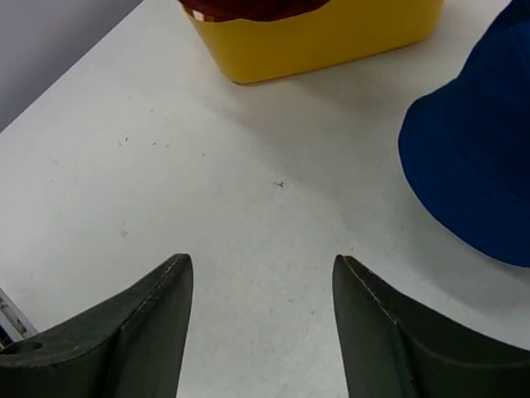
Cropping away the half of the image with the blue hat, which half would be kept, left or right?
(A) left
(B) right
-> A
Sweeping a ruler's edge bottom-to-top across the picture, which object does it meet first, the blue hat or the blue brim?
(A) the blue hat
(B) the blue brim
-> B
